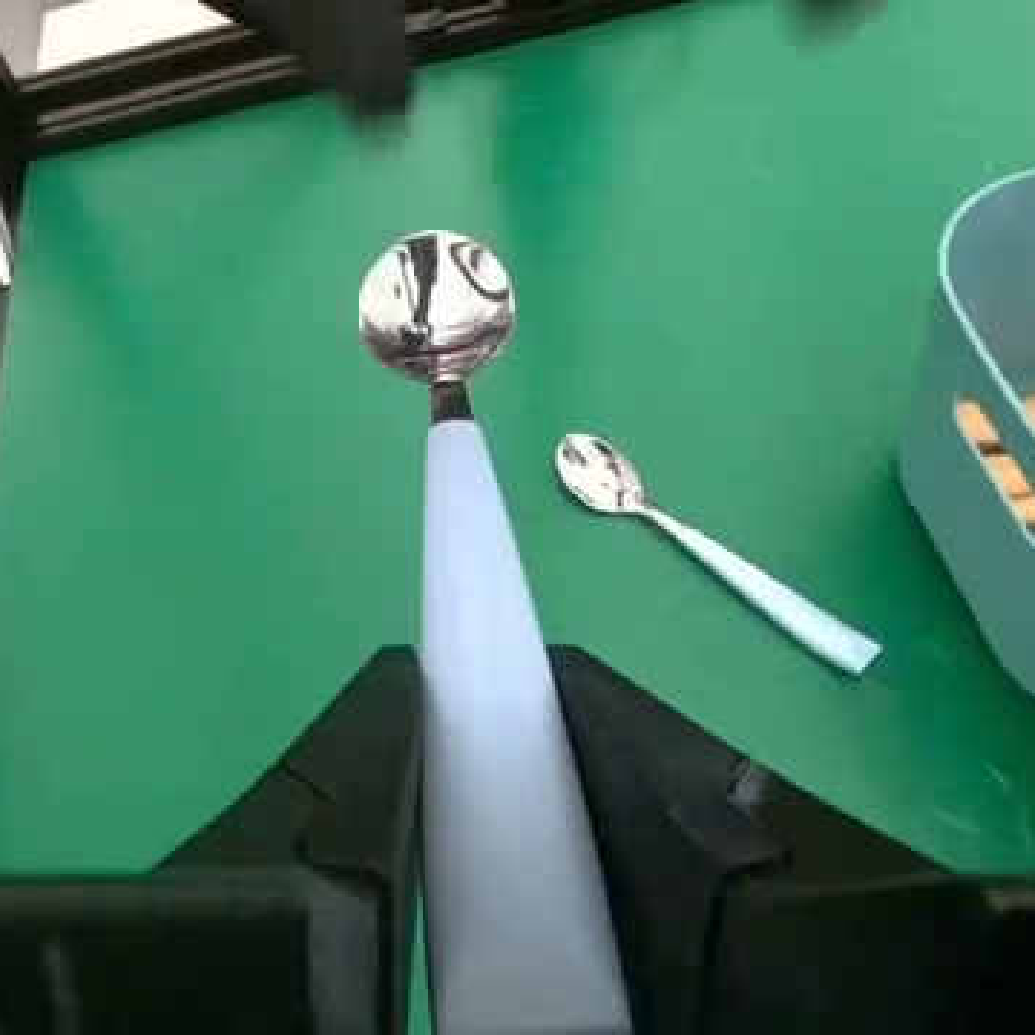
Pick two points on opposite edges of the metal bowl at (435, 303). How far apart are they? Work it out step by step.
Real span ≈ 3.0 cm
Edge pixels: (360, 307), (513, 307)
Apparent span = 513 - 360 = 153 px
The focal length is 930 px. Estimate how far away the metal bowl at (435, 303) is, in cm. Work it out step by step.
Distance from the camera = focal length · real span / apparent span = 930 · 3.0 / 153 = 18.2 cm
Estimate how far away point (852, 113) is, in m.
0.51
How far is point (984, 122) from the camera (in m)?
0.49
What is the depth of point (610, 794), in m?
0.08
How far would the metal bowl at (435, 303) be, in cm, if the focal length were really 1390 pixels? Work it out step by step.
Distance from the camera = focal length · real span / apparent span = 1390 · 3.0 / 153 = 27.3 cm
